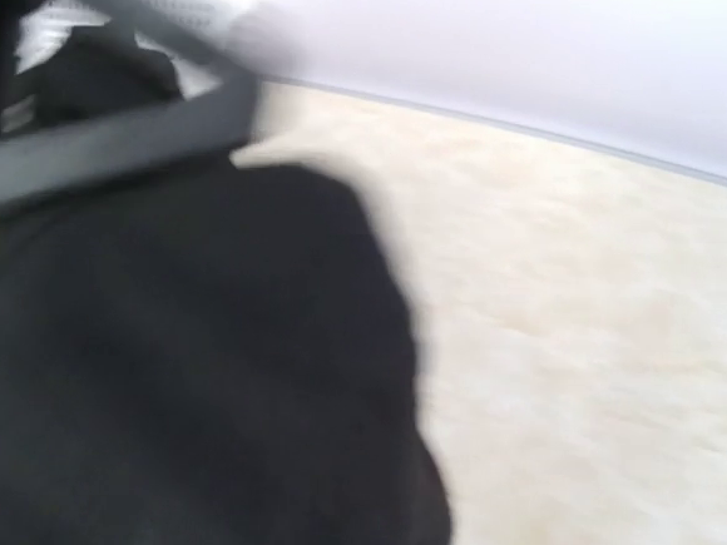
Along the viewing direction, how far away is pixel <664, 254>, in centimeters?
Estimated at 46.1 cm.
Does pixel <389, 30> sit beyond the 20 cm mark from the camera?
Yes.
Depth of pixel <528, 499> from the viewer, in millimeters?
I'd say 344 mm.
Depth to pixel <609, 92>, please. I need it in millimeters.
533 mm.
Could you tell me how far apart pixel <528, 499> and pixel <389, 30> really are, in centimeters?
About 43.3 cm, straight-line.
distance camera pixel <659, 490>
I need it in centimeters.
I'd say 34.1 cm.
